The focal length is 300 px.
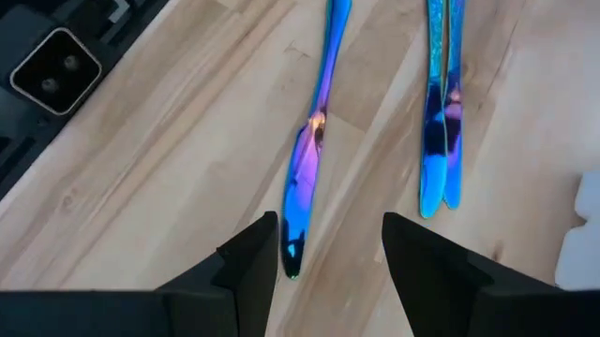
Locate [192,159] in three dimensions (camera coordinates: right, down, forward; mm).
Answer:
(-75, -8, 209)

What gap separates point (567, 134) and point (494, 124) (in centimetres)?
6.8

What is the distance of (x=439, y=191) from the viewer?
22.7 cm

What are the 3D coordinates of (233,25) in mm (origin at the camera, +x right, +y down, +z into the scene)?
(-53, -113, 236)

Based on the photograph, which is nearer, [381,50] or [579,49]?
[381,50]

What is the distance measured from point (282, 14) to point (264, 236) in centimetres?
21.7

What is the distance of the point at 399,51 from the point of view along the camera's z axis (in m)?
0.252

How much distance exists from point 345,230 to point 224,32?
176 mm

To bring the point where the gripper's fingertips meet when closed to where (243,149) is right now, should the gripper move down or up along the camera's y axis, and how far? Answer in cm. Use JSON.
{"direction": "up", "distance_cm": 3.4}

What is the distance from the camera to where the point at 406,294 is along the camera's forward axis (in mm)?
88

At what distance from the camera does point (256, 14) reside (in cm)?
24.2

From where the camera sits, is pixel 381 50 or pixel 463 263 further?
pixel 381 50

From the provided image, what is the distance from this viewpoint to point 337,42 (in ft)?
0.797

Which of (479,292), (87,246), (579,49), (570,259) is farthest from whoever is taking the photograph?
(579,49)

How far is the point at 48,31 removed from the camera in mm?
162

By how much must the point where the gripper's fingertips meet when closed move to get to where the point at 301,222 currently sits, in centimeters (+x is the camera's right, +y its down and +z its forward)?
(-1.0, 1.6, 9.7)

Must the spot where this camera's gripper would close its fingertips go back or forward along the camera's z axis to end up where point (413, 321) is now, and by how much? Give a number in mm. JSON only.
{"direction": "back", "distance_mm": 24}

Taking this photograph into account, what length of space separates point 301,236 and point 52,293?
174 millimetres

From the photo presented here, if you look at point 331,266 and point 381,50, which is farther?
point 381,50

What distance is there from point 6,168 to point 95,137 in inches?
2.14

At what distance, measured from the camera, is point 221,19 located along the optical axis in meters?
0.237

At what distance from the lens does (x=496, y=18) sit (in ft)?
0.903

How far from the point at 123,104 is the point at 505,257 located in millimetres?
297

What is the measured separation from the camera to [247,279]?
0.065 metres

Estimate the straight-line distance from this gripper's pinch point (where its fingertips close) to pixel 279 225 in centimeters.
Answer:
10.3

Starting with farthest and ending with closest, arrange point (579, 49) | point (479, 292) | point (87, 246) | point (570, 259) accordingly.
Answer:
point (579, 49) → point (570, 259) → point (87, 246) → point (479, 292)

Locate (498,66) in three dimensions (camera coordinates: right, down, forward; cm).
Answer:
(17.2, -9.1, 26.3)
